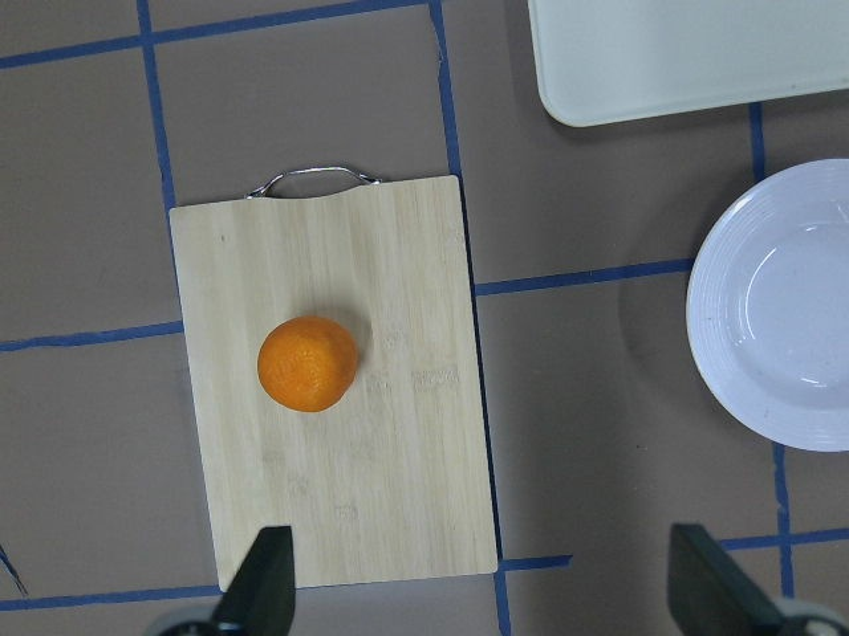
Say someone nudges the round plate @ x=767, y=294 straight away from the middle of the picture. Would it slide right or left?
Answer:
right
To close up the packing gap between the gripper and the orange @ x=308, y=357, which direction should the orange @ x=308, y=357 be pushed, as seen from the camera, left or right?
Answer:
right
